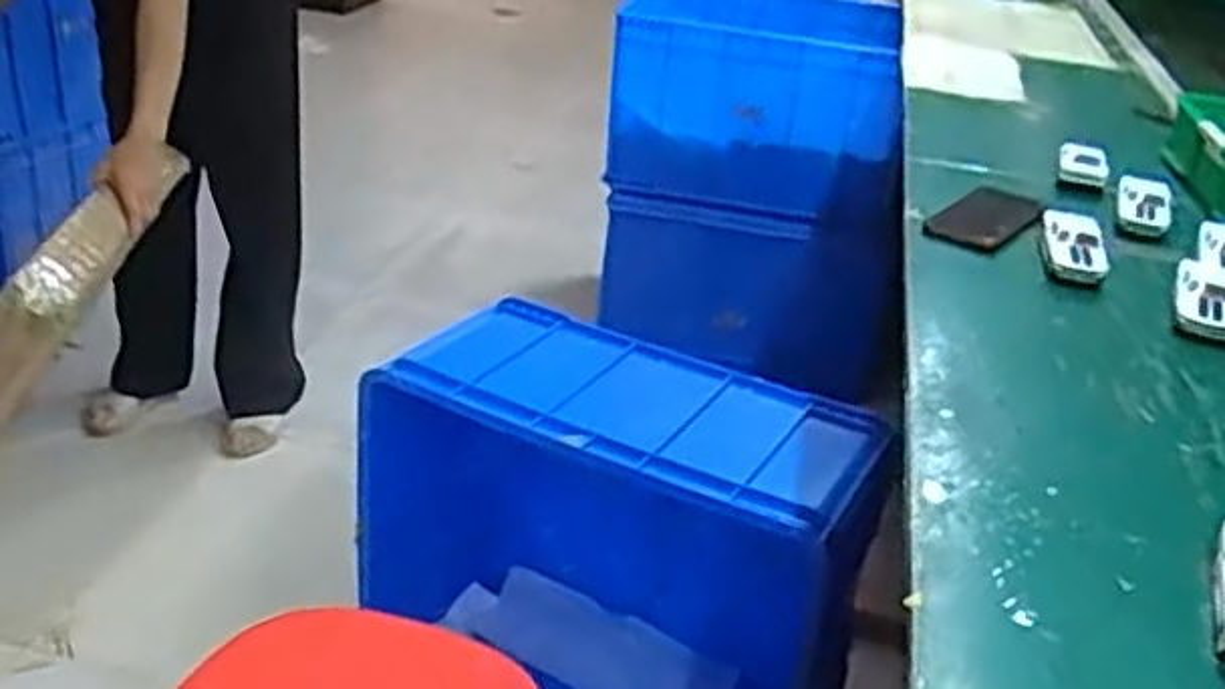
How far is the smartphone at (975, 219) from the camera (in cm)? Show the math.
Opposite edges: (922, 230), (1042, 208)
Physical span parallel to the image plane ≈ 12.5 cm
Apparent span = sqrt((1042 - 922)^2 + (230 - 208)^2) = 122 px
Focal length ≈ 1170 px
Depth = focal length * physical span / apparent span = 1170 * 12.5 / 122 = 119.9 cm
